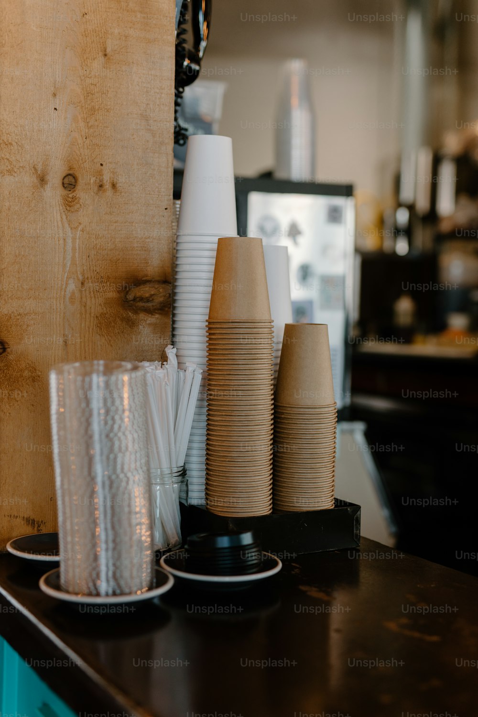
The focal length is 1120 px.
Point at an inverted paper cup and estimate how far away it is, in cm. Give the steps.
Position in the image: (208, 187)
Edges: (206, 233), (210, 135)
Size in pixels = sqrt((210 - 206)^2 + (233 - 135)^2) = 98 px
Actual size ≈ 13.7 cm
Depth = focal length * actual size / size in pixels = 1120 * 13.7 / 98 = 156.6 cm
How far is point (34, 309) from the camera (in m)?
1.51
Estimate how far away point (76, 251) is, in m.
1.53
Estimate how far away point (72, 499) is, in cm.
127.4
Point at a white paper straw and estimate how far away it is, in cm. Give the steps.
Position in the image: (189, 417)
Edges: (179, 464), (199, 368)
Size in pixels = sqrt((199 - 179)^2 + (464 - 368)^2) = 98 px
Actual size ≈ 13.0 cm
Depth = focal length * actual size / size in pixels = 1120 * 13.0 / 98 = 148.6 cm
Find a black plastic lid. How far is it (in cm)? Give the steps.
Position in the image: (220, 540)
Edges: (187, 542), (255, 537)
Size in pixels = sqrt((255 - 187)^2 + (542 - 537)^2) = 68 px
Actual size ≈ 8.1 cm
Depth = focal length * actual size / size in pixels = 1120 * 8.1 / 68 = 133.4 cm
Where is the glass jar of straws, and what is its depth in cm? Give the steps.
Position in the image: (168, 505)
Edges: (166, 549), (170, 468)
Size in pixels = sqrt((170 - 166)^2 + (549 - 468)^2) = 81 px
Actual size ≈ 10.6 cm
Depth = focal length * actual size / size in pixels = 1120 * 10.6 / 81 = 146.6 cm
